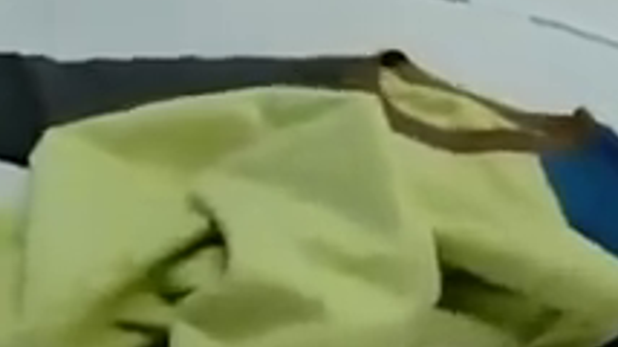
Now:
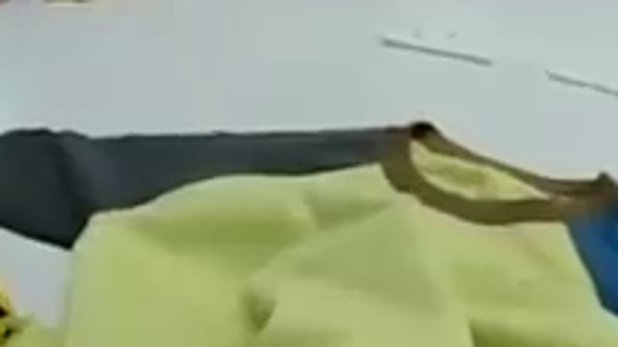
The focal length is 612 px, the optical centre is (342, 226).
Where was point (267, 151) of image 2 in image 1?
[233, 74]
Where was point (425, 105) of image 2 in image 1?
[399, 37]
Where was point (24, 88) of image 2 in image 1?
out of view
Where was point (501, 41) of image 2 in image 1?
out of view
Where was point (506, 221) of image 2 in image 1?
[477, 149]
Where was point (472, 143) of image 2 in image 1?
[443, 74]
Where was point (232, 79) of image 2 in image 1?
[206, 8]
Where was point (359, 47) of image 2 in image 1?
out of view
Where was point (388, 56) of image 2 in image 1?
out of view
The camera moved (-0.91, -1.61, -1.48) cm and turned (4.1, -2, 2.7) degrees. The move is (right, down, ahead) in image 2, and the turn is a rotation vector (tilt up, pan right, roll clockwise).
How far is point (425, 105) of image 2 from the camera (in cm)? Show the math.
In image 1: (399, 37)
Lens distortion: too large to triangulate
Depth by eye: about 41.9 cm
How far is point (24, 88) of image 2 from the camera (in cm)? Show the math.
In image 1: out of view, so can't triangulate
Depth by eye: about 62.8 cm
